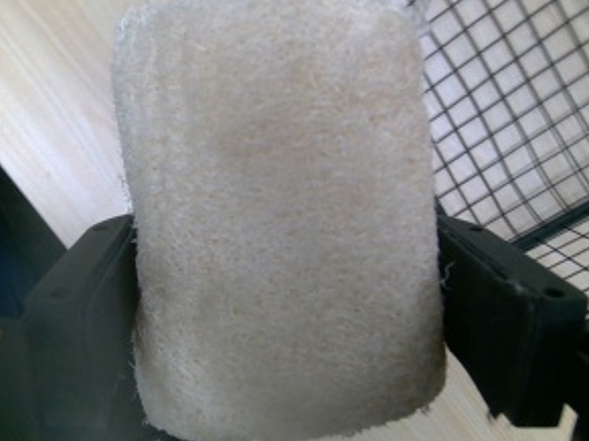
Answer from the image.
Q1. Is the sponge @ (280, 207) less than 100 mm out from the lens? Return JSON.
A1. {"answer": true}

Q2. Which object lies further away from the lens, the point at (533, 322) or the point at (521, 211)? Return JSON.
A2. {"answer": "point at (521, 211)"}

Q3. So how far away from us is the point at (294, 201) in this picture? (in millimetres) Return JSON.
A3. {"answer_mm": 72}

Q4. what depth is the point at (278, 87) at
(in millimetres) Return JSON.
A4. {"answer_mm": 68}

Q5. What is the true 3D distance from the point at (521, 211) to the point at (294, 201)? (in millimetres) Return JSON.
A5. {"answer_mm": 207}

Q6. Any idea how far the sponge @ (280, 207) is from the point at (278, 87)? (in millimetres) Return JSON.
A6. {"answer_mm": 19}

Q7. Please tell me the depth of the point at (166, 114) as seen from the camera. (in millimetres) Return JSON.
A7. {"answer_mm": 70}

